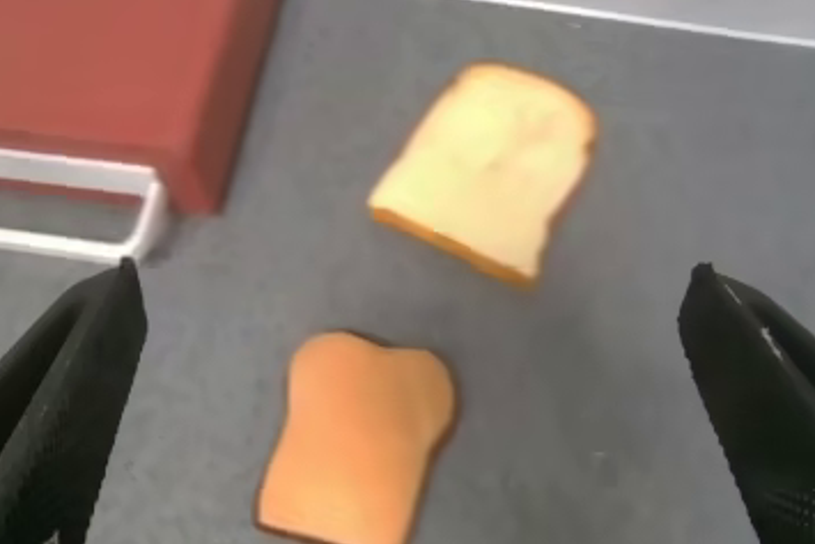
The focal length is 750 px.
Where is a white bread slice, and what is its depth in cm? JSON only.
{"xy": [492, 173], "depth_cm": 45.4}
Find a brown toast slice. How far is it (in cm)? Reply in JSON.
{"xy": [354, 446], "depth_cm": 39.8}
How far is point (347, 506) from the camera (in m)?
0.388
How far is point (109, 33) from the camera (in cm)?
44.5
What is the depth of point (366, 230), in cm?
46.9
